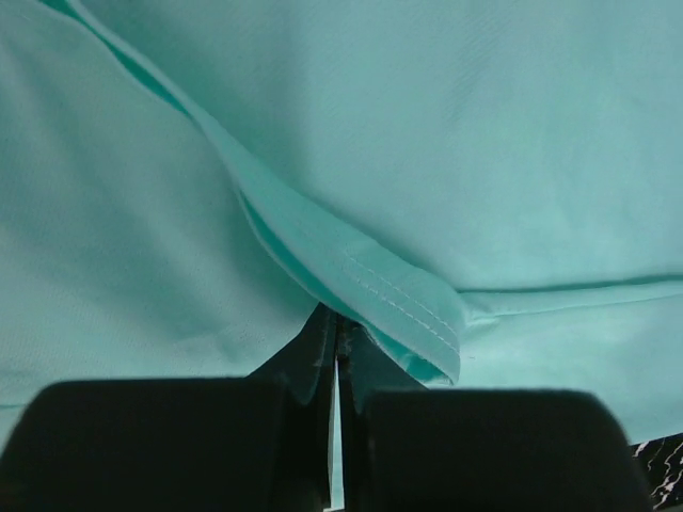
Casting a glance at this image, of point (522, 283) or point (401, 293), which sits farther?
point (522, 283)

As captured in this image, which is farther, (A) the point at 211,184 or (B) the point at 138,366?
(B) the point at 138,366

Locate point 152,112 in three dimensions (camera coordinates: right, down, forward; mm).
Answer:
(-54, -42, 117)

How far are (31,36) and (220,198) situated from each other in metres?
0.061

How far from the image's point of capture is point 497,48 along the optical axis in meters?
0.133

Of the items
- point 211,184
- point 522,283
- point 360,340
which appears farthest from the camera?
point 522,283

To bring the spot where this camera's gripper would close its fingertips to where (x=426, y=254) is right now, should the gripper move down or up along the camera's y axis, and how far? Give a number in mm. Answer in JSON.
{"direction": "up", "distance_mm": 21}

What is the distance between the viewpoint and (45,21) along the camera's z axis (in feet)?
0.334

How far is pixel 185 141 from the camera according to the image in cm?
12.2

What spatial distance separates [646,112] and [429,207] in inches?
3.66

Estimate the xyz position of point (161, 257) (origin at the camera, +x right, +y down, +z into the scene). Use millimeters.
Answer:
(-60, -1, 137)

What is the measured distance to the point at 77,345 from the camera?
144mm

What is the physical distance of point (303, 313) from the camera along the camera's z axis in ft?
0.516

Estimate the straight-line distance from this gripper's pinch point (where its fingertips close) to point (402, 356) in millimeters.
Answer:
36

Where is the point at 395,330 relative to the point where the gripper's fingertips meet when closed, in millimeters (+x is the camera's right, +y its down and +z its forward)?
(22, 7, 8)

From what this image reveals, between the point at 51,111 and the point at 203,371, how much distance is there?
100 millimetres

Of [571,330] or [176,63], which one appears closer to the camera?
[176,63]

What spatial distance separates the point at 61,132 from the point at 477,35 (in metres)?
0.126

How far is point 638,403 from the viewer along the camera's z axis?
24.9 cm

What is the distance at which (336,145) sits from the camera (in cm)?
13.4

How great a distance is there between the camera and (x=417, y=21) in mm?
123

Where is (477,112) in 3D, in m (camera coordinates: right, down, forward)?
(0.046, -0.050, 0.141)

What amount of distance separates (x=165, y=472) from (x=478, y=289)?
0.538 feet

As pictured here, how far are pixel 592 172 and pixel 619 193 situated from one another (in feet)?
0.065

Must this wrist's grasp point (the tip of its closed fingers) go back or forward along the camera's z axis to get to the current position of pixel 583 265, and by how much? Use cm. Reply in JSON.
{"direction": "forward", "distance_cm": 3.8}

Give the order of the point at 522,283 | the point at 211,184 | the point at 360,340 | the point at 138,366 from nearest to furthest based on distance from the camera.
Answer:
the point at 360,340 → the point at 211,184 → the point at 138,366 → the point at 522,283

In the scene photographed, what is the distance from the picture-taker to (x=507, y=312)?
181mm
